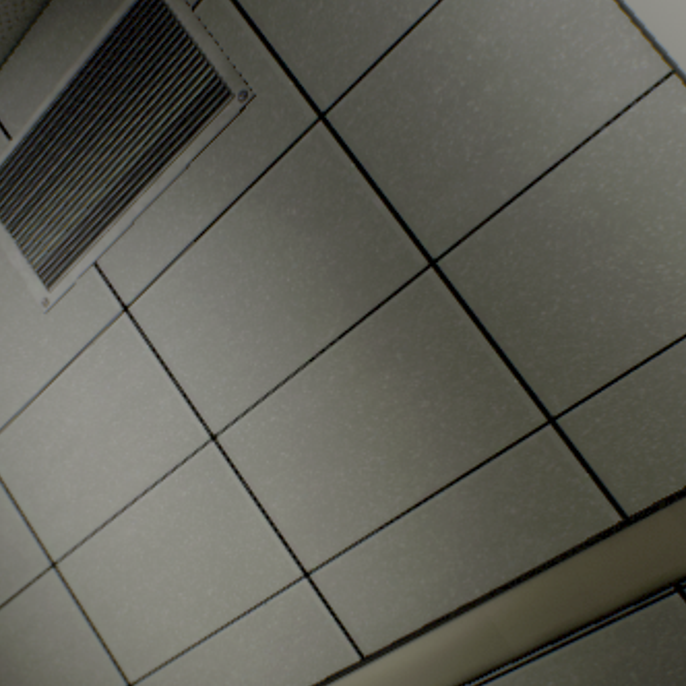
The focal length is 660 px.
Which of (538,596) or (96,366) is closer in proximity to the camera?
(538,596)

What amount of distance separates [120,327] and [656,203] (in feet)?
4.87

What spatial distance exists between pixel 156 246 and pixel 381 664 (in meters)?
1.36

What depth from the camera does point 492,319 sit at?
5.52 feet

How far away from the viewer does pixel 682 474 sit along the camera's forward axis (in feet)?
5.17

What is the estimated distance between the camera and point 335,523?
6.05 ft

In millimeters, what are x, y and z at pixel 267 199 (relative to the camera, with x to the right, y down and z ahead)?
(-215, -389, 1847)

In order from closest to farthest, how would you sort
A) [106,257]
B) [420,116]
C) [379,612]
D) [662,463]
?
[662,463], [420,116], [379,612], [106,257]

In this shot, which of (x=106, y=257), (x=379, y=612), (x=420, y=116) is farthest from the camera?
(x=106, y=257)

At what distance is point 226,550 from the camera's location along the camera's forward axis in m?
1.96

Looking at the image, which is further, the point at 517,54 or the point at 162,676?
the point at 162,676

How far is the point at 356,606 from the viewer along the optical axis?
72.5 inches

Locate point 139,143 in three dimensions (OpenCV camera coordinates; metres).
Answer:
(-0.60, -0.58, 1.95)

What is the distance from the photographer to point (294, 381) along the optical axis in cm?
186

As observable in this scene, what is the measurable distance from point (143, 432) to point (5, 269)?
29.0 inches

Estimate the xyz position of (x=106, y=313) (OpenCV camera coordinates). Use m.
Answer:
(-0.75, -0.09, 2.04)

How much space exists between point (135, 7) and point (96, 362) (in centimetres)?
105

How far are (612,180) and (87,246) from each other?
1473 millimetres

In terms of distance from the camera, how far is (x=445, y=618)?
171cm

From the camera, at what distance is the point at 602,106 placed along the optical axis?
1.59 meters

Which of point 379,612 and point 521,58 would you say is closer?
point 521,58

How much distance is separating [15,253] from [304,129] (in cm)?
106

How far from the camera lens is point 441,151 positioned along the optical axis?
170 centimetres
